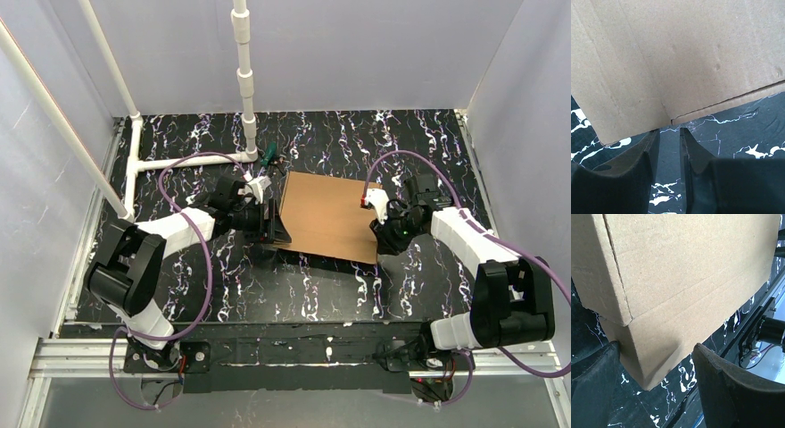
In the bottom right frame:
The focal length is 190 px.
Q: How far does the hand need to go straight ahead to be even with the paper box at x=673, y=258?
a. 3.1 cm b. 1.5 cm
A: a
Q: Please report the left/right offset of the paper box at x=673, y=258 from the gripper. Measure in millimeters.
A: Right: 12 mm
